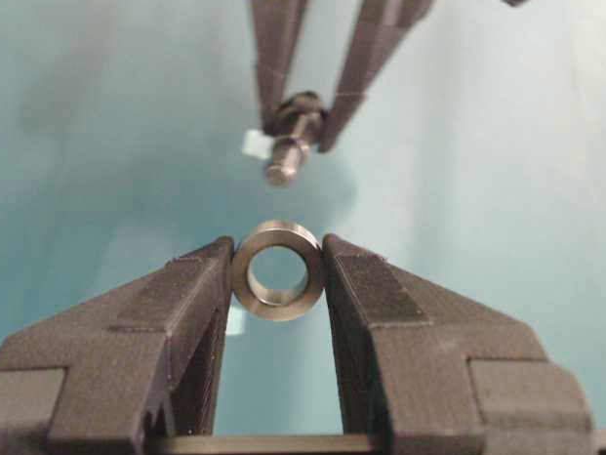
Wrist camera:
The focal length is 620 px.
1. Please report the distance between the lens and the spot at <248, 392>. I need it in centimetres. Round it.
The camera is 24 cm from the spot at <248, 392>.
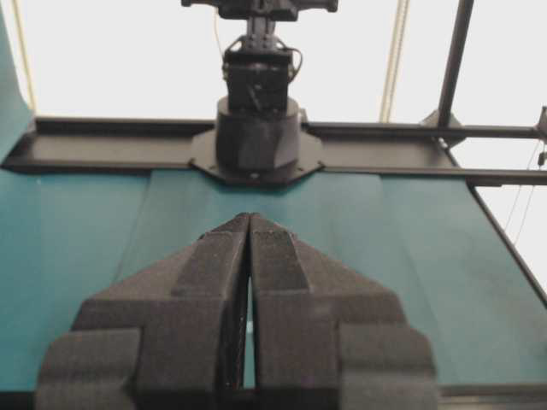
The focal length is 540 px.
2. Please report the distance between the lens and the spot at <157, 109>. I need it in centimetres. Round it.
The camera is 115 cm from the spot at <157, 109>.
